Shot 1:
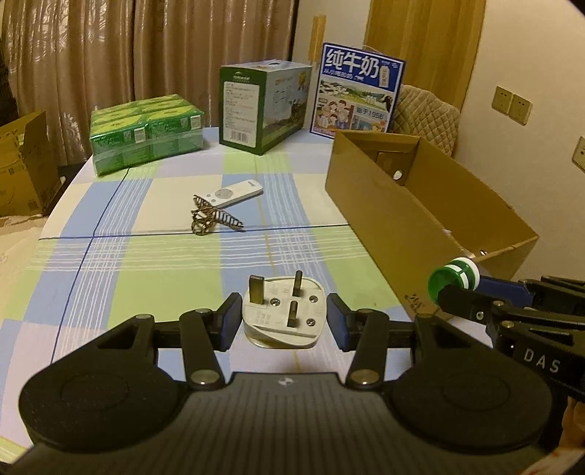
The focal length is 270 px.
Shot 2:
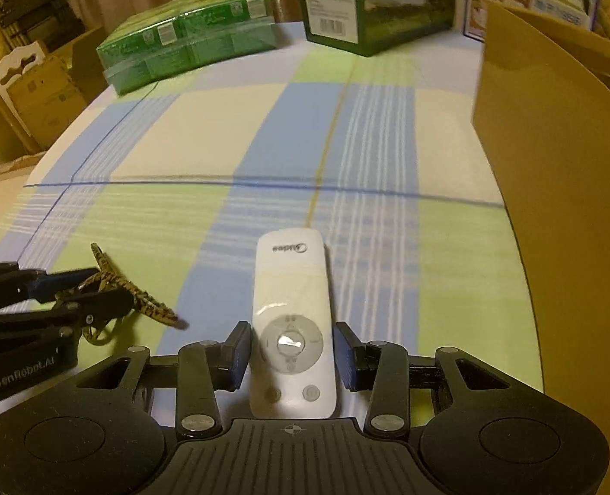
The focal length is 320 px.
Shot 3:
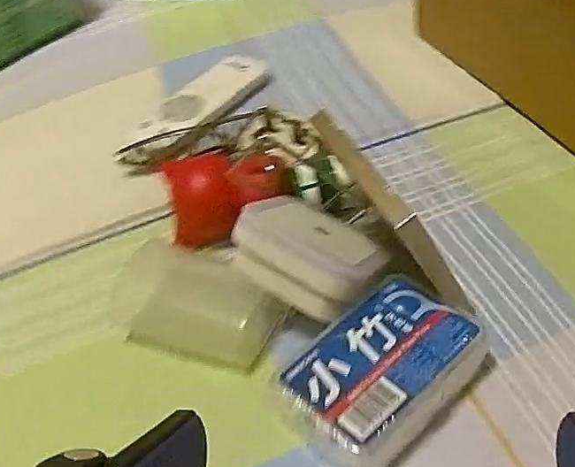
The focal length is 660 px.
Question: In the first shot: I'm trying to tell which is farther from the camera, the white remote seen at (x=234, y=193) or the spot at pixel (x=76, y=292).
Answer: the white remote seen at (x=234, y=193)

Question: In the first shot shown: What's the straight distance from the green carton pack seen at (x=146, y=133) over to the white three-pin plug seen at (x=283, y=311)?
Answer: 53.1 cm

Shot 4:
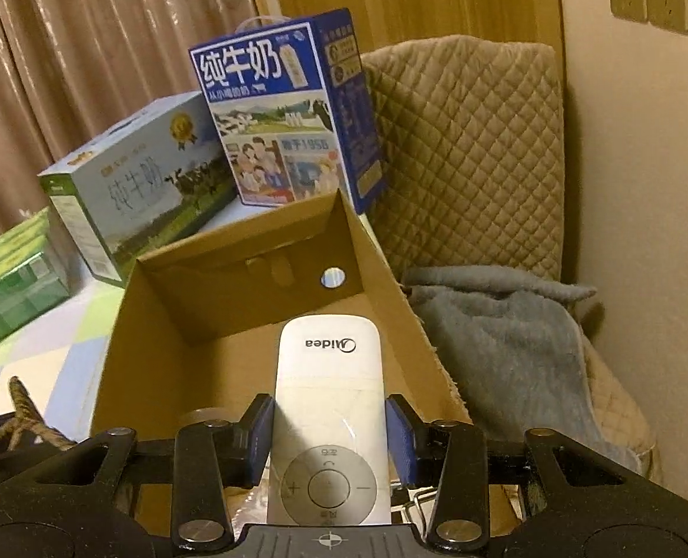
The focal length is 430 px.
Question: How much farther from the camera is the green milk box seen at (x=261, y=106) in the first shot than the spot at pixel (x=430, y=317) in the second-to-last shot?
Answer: 26.7 cm

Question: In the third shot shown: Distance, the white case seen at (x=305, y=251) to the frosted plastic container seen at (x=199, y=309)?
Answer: 6.0 cm

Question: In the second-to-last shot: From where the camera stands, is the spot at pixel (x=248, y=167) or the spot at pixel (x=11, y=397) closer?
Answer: the spot at pixel (x=11, y=397)

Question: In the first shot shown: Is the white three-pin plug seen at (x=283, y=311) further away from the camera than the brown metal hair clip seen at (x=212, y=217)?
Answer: no

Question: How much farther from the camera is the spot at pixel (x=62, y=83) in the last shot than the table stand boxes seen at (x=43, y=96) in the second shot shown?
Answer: 41.4 cm

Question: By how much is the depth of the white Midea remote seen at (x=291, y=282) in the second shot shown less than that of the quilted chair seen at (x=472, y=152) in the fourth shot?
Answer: 53.7 cm

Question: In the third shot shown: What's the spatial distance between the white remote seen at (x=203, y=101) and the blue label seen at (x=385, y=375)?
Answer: 25.5 cm

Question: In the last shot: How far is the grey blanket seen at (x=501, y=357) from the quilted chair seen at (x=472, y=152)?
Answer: 34.0 cm

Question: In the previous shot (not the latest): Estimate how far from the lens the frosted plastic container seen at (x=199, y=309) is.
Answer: 30.8 cm

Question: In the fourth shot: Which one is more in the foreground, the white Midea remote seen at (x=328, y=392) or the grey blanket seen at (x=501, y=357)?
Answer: the white Midea remote

